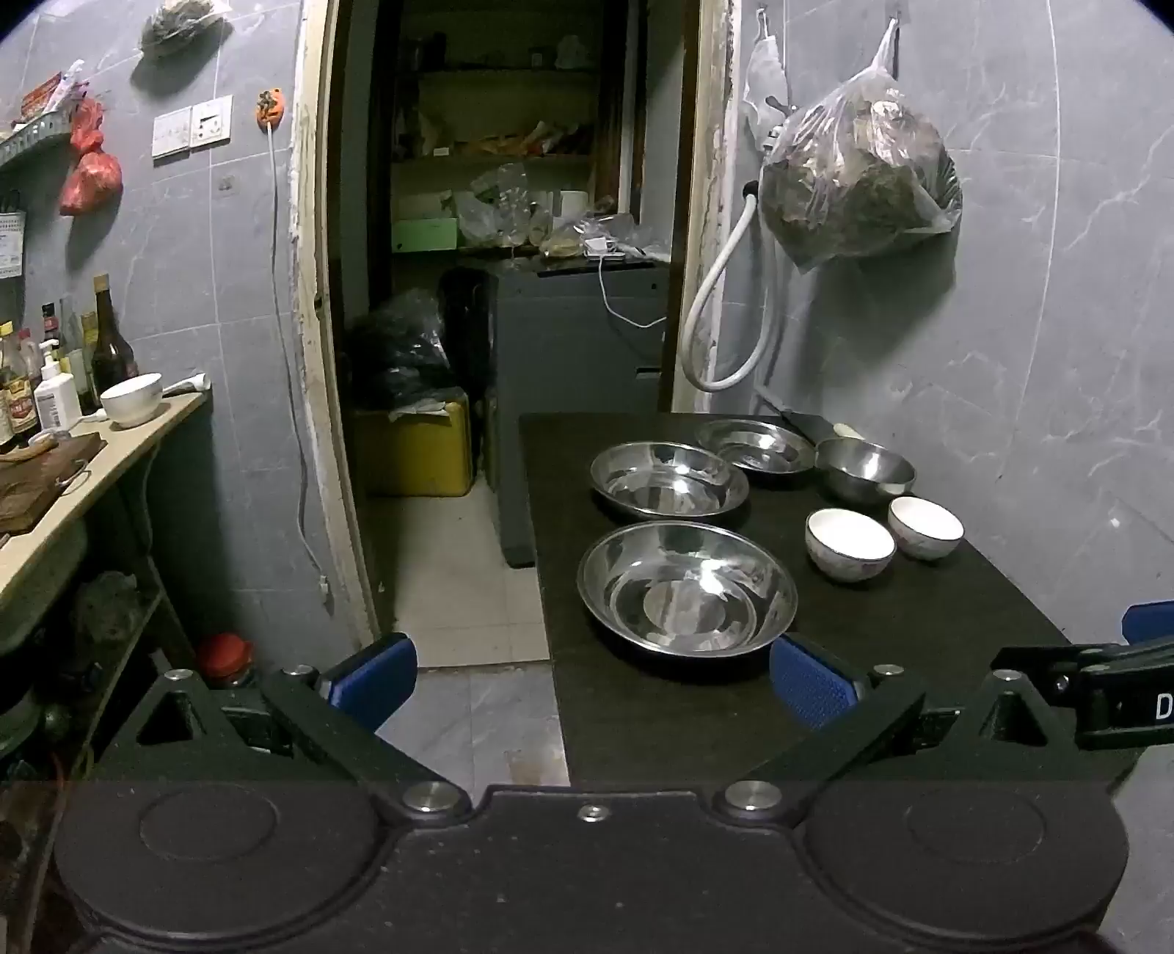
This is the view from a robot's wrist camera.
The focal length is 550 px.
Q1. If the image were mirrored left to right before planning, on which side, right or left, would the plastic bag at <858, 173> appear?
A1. left

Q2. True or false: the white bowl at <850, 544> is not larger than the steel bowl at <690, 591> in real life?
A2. true

